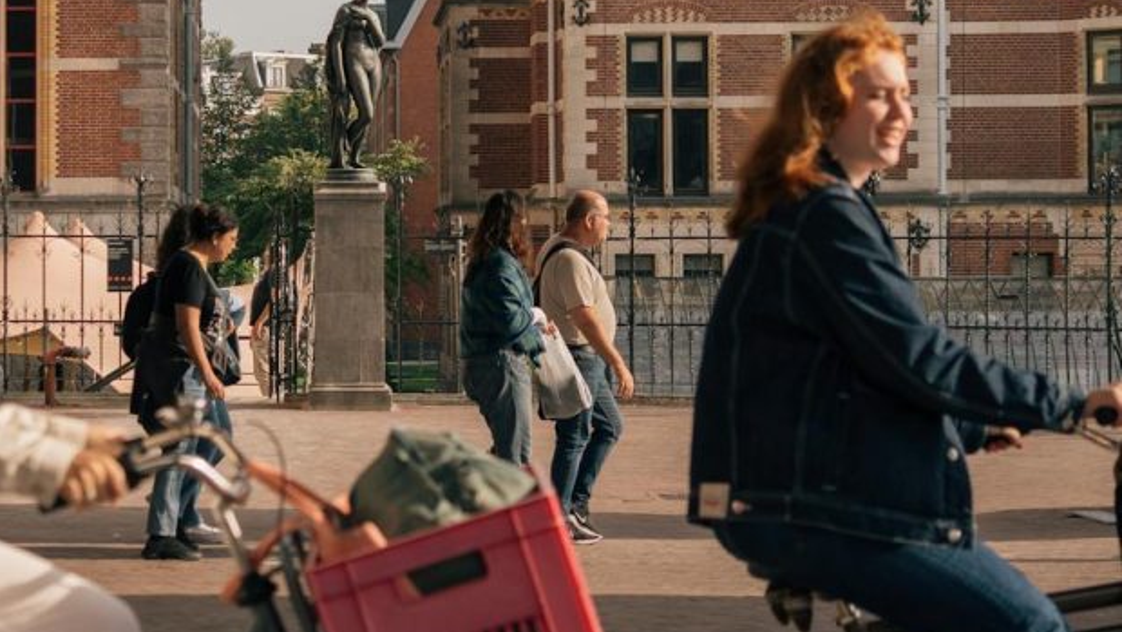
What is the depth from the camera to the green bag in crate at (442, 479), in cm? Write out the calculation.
Edges: (351, 519), (529, 471)
True size across the view ≈ 24.0 cm
Size in pixels = √((529 - 351)² + (519 - 471)²) = 184 px
Focal length ≈ 2470 px
Depth = focal length × true size / size in pixels = 2470 × 24.0 / 184 = 322.2 cm
